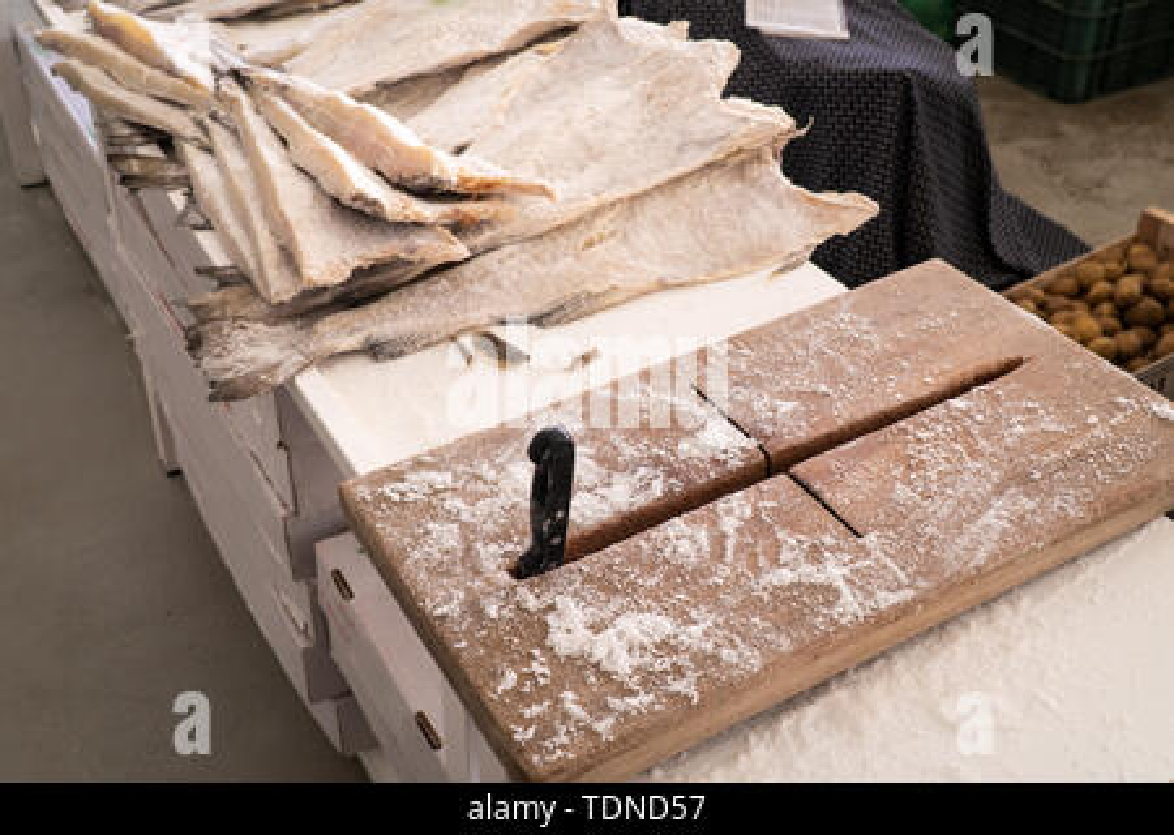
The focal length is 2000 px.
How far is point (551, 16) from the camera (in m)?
2.271
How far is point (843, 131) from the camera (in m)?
2.877
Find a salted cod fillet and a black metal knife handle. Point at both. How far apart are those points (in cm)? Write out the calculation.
Salted cod fillet: pixel (559, 275), depth ≈ 197.0 cm
Black metal knife handle: pixel (549, 502), depth ≈ 159.6 cm
Difference across the image ≈ 20.7 cm
Depth difference = 197.0 − 159.6 = 37.4 cm
Distance = √(difference across the image² + depth difference²) = √(20.7² + 37.4²) = 42.7 cm
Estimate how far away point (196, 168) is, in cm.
208.2
